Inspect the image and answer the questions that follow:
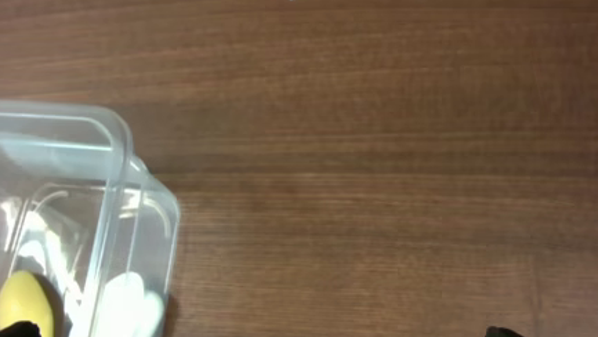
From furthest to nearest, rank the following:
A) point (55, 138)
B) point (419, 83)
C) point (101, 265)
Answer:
point (419, 83), point (55, 138), point (101, 265)

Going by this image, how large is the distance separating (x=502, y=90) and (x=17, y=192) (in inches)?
12.44

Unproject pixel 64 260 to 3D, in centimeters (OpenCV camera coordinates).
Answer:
(-14.9, 5.8, 27.0)

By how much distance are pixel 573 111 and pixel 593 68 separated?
0.031m

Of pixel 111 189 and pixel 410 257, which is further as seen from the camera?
pixel 410 257

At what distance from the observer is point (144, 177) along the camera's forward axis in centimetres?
27.5

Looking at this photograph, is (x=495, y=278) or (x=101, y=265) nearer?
(x=101, y=265)

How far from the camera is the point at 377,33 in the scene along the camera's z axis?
30.0 cm

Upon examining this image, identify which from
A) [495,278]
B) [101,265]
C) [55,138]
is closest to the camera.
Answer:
[101,265]

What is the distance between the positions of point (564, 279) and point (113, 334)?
0.800ft

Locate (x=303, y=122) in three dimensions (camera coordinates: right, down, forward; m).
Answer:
(0.002, -0.029, 0.285)

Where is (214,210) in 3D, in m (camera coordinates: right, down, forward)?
(-0.052, 0.026, 0.272)

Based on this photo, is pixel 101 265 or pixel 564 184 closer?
pixel 101 265

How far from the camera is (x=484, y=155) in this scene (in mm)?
268

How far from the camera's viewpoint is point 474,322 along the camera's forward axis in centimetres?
23.9

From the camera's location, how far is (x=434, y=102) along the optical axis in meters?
0.281

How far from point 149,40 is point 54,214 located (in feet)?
0.455

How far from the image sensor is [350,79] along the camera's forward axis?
292mm

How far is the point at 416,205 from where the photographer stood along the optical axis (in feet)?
0.859

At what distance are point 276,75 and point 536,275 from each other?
191 mm

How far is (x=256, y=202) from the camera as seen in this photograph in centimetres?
27.1

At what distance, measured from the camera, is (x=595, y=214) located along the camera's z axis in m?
0.251

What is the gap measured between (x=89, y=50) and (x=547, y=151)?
0.310m
